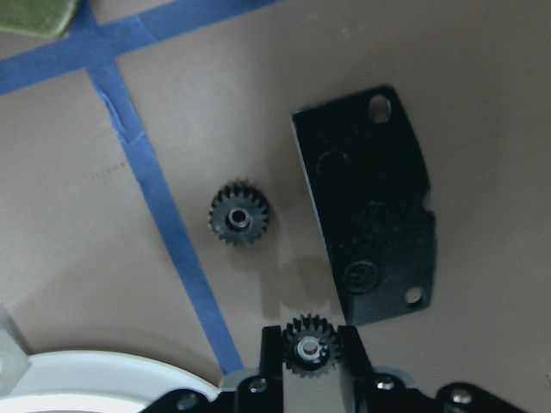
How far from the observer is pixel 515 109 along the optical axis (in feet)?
0.464

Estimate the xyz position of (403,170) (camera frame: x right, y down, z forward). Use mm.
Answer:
(43, -13, 138)

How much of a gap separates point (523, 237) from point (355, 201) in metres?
0.075

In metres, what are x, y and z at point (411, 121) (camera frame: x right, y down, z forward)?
(0.047, -0.031, 0.142)

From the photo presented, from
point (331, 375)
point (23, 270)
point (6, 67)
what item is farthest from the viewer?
point (331, 375)

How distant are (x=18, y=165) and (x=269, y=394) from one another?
0.117 m

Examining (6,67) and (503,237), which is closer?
(6,67)

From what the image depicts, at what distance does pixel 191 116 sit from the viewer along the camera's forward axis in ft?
0.454

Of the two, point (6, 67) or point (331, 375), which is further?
point (331, 375)

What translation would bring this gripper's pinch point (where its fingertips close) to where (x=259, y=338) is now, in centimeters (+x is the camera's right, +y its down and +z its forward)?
(-2.0, -0.1, 1.3)

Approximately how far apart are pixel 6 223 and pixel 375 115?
0.141 meters

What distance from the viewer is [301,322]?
0.148 meters

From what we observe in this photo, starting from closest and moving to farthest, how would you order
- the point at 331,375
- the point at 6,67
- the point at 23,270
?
the point at 6,67 → the point at 23,270 → the point at 331,375

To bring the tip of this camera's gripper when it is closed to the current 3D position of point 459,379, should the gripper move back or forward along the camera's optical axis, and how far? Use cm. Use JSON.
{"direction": "forward", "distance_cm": 2.5}

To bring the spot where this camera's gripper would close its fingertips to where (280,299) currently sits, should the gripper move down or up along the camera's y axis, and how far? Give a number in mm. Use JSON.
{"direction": "up", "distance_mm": 19}

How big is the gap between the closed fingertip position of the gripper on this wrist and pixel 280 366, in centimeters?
3.7

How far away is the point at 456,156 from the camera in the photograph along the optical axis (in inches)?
5.79

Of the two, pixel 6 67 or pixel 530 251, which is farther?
pixel 530 251

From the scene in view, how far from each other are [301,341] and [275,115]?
82 millimetres

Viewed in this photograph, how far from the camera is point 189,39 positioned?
13.0 cm

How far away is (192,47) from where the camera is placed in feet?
0.429

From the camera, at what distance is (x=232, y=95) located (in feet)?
0.448

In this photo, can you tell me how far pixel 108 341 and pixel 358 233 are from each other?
11.5 cm

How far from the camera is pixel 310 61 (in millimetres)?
133

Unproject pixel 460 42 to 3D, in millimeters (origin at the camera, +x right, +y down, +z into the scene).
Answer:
(61, -55, 133)

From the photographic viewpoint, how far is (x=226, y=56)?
13.2cm

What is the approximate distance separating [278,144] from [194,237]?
4.9 cm
